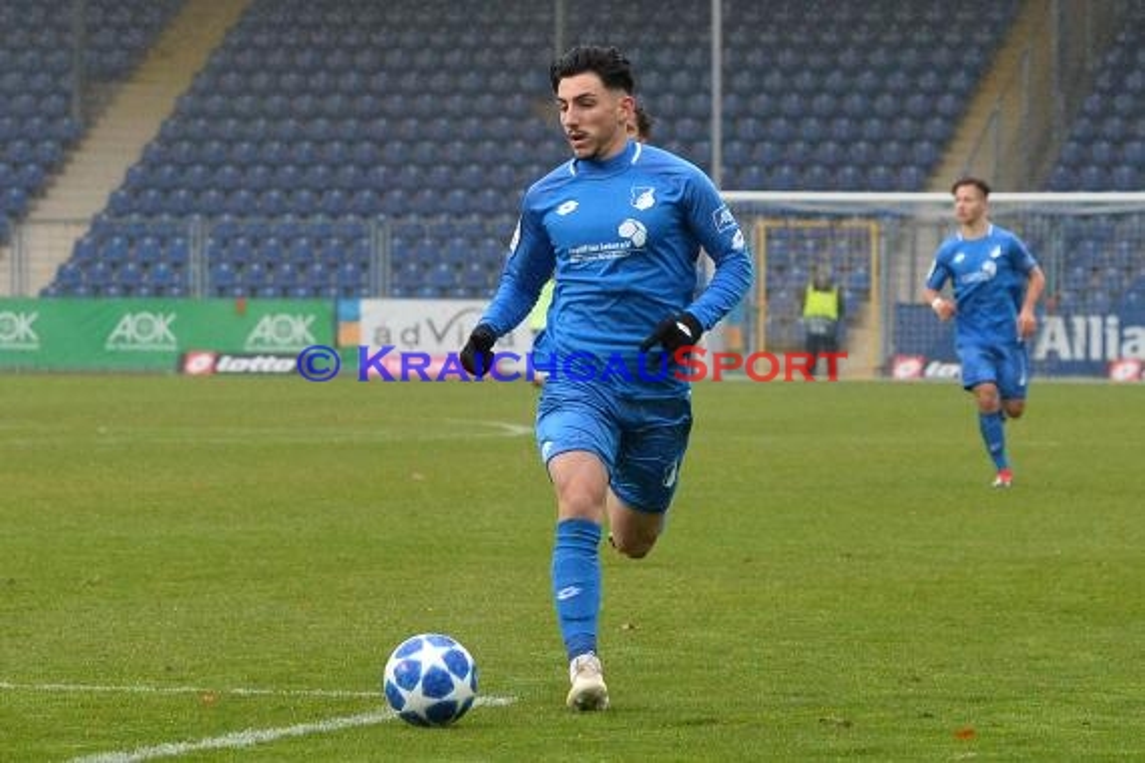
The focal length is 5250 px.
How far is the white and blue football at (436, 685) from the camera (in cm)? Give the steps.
Edge pixels: (382, 680), (478, 680)
True span ≈ 28.8 cm
Apparent span = 478 - 382 = 96 px
Distance = focal length × true span / apparent span = 5250 × 28.8 / 96 = 1575.0 cm
